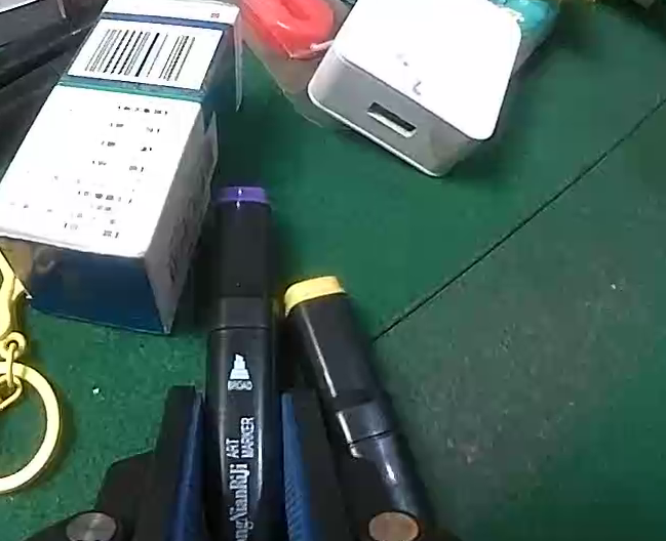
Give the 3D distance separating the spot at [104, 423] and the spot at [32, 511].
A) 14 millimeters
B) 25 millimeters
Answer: B)
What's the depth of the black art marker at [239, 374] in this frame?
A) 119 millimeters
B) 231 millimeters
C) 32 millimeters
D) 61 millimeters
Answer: A)
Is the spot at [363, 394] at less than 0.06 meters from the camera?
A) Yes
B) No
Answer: B)
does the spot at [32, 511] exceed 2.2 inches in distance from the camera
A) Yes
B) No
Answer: A)
